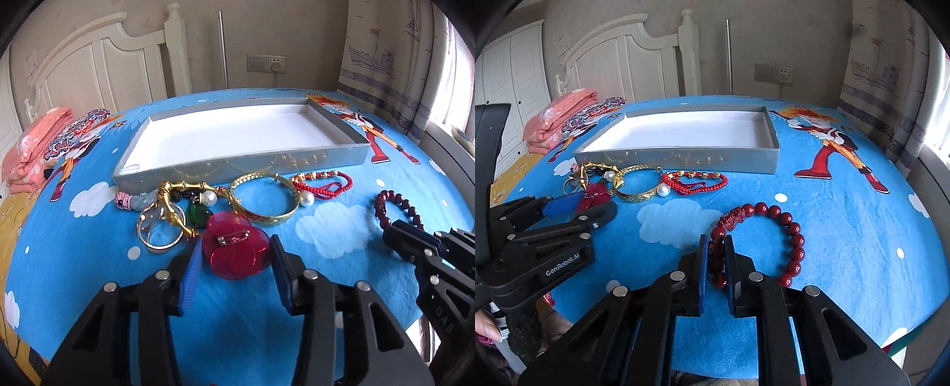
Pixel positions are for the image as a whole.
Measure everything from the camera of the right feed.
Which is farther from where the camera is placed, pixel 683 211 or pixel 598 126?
pixel 598 126

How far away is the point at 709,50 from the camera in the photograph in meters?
0.654

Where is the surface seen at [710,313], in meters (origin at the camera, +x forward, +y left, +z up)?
(0.097, 0.002, -0.073)

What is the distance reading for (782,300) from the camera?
0.196 feet

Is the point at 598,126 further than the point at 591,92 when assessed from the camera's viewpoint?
No

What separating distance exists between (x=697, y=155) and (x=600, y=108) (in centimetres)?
76.2

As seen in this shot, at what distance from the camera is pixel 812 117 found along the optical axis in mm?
353

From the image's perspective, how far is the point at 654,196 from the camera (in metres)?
0.179

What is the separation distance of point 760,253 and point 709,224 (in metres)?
0.048

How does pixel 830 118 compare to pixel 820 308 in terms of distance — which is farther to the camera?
pixel 830 118

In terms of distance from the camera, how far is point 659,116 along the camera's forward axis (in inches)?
12.85

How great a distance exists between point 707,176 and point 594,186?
0.123m

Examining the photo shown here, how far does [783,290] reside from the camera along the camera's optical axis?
0.238 ft

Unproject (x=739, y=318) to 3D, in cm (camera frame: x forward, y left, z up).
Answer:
(9.4, -1.6, -7.6)

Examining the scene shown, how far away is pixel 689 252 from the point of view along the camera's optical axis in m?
0.132

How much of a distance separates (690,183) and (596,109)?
795 mm

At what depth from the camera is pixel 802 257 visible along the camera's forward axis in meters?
0.116
